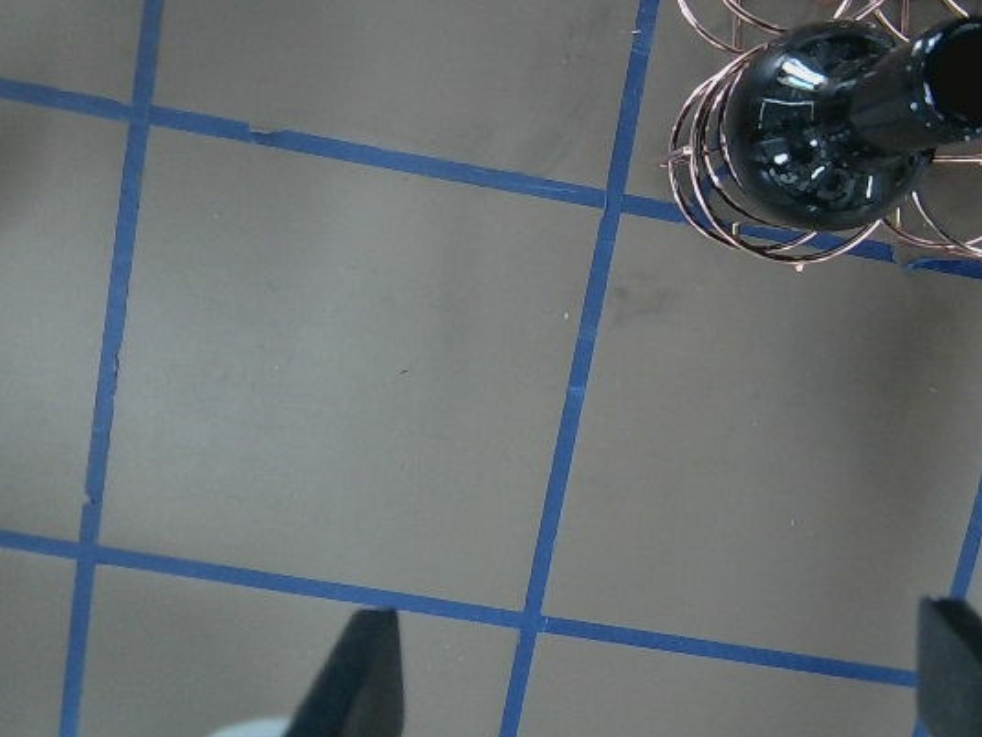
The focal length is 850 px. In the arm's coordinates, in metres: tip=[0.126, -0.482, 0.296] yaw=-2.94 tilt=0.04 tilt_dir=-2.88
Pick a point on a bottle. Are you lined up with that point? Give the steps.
Bottle: at (836, 120)
Where the gripper would land: (594, 366)
Offset right in the image ~ 0.068 m
Offset up in the image ~ 0.106 m
Image right, in the arm's axes = (cos(yaw), sin(yaw)) = (cos(-2.94), sin(-2.94)) = (-0.980, -0.200)
Image up, in the arm's axes = (-sin(yaw), cos(yaw)) = (0.200, -0.980)
Move = offset right * image right + offset up * image up = 0.068 * (-0.980, -0.200) + 0.106 * (0.200, -0.980) = (-0.045, -0.117) m
Goal = tip + move = (0.126, -0.482) + (-0.045, -0.117) = (0.081, -0.599) m
Length of the move = sqrt((-0.045)**2 + (-0.117)**2) = 0.125 m
Lined up (within 0.02 m)? 0.125 >= 0.02, so no
